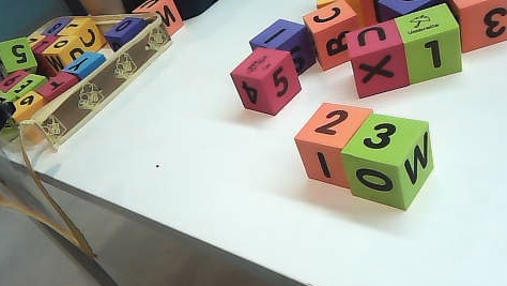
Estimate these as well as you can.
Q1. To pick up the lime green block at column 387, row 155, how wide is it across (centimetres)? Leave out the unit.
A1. 7.7

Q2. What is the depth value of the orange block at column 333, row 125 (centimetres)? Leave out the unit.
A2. 41.1

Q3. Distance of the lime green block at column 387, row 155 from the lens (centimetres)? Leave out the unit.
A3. 36.5

